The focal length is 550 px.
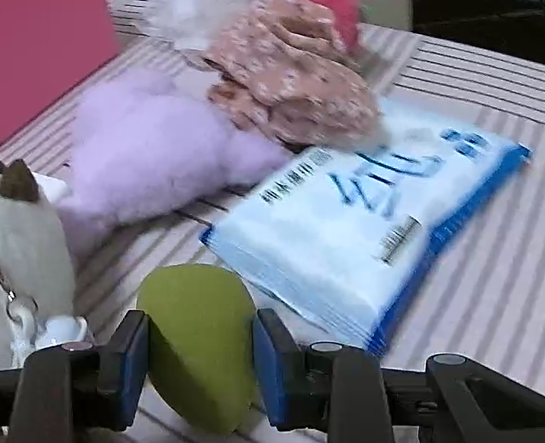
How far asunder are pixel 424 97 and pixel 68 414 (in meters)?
0.26

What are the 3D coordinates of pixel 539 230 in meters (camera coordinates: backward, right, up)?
(-0.213, 0.111, -0.004)

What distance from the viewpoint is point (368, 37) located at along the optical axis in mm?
343

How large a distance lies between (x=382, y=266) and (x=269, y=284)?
0.139 feet

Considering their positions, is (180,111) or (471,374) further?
(180,111)

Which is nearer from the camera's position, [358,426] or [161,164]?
[358,426]

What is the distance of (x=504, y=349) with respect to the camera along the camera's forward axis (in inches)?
6.99

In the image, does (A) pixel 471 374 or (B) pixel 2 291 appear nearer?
(A) pixel 471 374

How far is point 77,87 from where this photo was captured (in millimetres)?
343

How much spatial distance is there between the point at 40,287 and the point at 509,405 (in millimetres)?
138

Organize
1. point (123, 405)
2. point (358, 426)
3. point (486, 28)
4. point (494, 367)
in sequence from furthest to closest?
point (486, 28)
point (494, 367)
point (123, 405)
point (358, 426)

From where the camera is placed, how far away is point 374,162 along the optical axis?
232 millimetres

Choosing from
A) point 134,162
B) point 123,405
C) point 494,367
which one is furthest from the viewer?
point 134,162

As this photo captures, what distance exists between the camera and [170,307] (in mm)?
146

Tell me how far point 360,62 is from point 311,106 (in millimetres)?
121

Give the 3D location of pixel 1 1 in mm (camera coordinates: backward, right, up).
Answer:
(-273, -151, 125)

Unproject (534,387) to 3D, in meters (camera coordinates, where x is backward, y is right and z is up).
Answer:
(-0.165, 0.088, -0.055)

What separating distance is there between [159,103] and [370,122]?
92mm

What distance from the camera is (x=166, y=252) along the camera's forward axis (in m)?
0.23

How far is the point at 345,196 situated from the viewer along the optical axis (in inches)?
8.56

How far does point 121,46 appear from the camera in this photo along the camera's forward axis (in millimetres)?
378

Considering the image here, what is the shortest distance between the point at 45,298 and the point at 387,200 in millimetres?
128

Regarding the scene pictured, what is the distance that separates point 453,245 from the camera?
0.699 ft
